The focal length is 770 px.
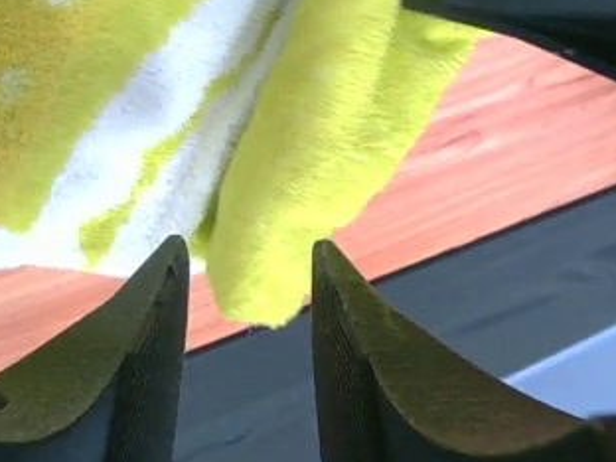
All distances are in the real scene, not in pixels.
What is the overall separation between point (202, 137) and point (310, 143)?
0.031 metres

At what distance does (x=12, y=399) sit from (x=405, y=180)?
7.69 inches

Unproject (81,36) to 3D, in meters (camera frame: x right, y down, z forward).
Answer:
(-0.045, -0.039, 0.148)

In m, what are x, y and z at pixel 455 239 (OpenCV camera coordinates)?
(0.055, 0.003, 0.298)

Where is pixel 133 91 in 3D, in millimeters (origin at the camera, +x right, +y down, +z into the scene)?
(-38, -30, 164)

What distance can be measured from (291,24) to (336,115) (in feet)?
0.075

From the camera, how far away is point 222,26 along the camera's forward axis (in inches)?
6.43

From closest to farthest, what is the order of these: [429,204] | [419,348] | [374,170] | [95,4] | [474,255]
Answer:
[419,348] < [95,4] < [374,170] < [429,204] < [474,255]

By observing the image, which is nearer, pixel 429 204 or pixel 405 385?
pixel 405 385

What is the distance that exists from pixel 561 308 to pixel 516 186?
0.367ft

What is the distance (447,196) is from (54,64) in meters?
0.162

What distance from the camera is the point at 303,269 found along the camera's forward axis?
0.188 m

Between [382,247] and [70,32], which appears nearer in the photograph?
[70,32]

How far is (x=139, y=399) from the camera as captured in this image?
0.081 metres

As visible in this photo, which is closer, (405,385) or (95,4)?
(405,385)

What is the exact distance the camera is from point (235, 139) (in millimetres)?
183

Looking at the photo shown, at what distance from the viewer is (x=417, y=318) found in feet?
1.052

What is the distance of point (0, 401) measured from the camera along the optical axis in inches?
2.86

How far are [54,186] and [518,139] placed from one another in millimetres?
168

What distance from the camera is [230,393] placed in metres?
0.290

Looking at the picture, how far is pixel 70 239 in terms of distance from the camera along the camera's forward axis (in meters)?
0.176

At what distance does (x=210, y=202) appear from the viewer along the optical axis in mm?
194

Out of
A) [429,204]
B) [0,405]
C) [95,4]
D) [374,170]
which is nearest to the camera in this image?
[0,405]
